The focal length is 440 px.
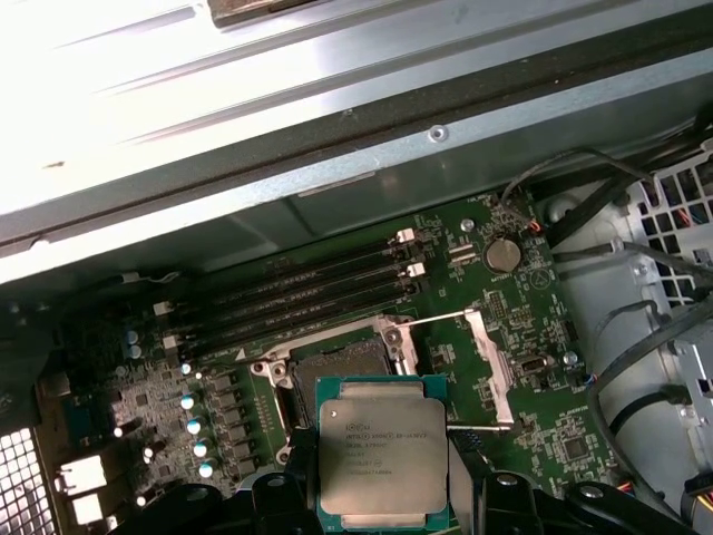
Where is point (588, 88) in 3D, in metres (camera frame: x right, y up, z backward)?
(0.064, 0.050, -0.119)

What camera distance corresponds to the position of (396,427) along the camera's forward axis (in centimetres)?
14.2

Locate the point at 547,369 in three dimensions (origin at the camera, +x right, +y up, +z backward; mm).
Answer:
(115, -58, -263)

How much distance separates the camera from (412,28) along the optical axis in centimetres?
29.1

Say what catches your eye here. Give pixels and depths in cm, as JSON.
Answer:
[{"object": "cpu cover", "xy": [482, 339], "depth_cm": 26.2}]

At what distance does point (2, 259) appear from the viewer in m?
0.121

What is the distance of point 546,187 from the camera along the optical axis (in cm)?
28.2

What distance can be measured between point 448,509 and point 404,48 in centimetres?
27.0

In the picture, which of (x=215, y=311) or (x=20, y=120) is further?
(x=20, y=120)

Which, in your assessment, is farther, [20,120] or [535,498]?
[20,120]

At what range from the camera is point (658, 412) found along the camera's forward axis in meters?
0.269

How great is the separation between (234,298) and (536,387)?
0.190 meters

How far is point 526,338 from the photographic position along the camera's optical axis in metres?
0.265

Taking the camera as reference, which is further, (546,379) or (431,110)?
(546,379)

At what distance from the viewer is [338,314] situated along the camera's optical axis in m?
0.266

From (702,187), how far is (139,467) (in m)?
0.349

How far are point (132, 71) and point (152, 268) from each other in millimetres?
155

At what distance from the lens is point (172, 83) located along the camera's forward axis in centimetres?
29.3
